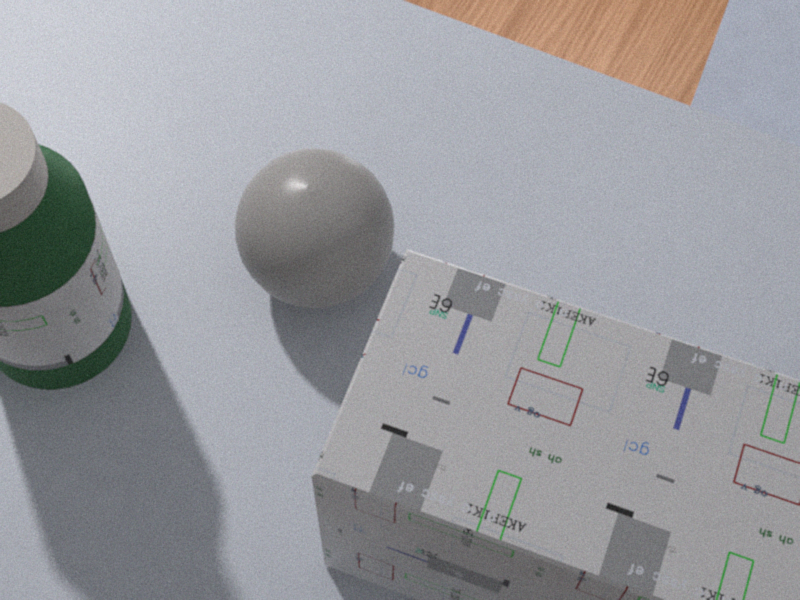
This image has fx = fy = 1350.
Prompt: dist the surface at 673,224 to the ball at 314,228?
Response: 11.9 centimeters

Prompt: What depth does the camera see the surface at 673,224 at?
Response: 41.6 centimeters

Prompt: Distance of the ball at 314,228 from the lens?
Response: 36.5 centimeters

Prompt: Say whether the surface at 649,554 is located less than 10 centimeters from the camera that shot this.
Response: No

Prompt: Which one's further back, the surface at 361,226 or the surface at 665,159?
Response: The surface at 665,159

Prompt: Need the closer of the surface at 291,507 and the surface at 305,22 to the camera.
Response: The surface at 291,507

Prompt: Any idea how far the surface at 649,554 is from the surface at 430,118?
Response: 18.6 centimeters

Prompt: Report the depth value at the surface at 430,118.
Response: 43.2 centimeters

